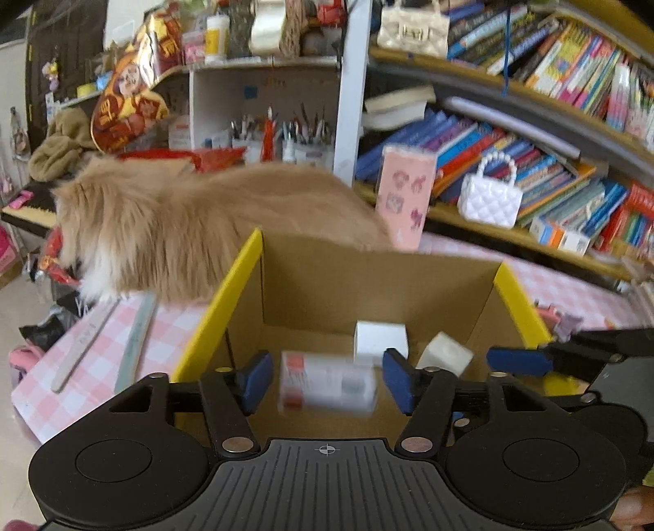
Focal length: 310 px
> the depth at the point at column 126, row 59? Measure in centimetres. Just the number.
48.7
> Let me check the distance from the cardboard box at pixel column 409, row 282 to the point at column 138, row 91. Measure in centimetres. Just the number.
74.5
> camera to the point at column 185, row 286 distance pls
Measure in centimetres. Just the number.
34.2
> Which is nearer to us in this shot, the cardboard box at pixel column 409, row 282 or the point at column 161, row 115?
cardboard box at pixel column 409, row 282
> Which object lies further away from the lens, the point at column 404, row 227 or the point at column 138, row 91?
point at column 138, row 91
